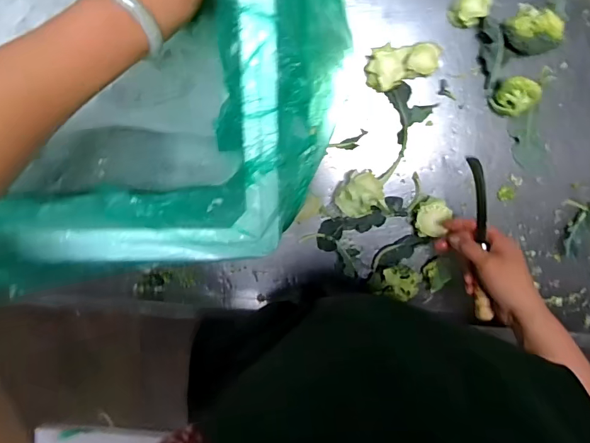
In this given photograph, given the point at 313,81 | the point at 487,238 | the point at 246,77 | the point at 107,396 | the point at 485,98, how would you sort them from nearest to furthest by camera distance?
the point at 246,77, the point at 313,81, the point at 487,238, the point at 485,98, the point at 107,396

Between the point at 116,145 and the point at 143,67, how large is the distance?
9.4 centimetres

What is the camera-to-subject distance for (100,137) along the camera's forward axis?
46.4 cm

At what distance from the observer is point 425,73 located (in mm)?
556

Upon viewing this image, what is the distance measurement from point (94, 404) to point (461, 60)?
164.3 centimetres

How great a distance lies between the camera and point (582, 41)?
1.866 ft

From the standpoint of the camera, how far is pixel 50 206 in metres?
0.389

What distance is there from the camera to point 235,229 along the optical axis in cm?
36.4

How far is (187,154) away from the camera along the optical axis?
0.535 metres

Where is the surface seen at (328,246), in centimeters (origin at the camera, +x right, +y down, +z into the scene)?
(5.0, 3.6, 64.2)

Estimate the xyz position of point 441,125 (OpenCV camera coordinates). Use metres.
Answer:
(0.209, -0.140, 0.598)

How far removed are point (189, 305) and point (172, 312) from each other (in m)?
0.026

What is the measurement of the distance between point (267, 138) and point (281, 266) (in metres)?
0.335

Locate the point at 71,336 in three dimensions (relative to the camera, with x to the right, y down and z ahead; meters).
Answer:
(-0.746, 0.376, 1.439)

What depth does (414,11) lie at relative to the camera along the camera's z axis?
0.569 m

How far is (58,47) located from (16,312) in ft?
4.082

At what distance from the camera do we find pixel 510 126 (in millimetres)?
593

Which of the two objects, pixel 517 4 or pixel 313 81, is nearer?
pixel 313 81

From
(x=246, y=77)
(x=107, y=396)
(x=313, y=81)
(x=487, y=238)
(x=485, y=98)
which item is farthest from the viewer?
(x=107, y=396)

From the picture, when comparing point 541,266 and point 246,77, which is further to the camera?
point 541,266

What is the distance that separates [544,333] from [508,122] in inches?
11.59

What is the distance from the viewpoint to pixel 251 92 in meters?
0.341

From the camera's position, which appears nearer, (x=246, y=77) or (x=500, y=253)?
(x=246, y=77)
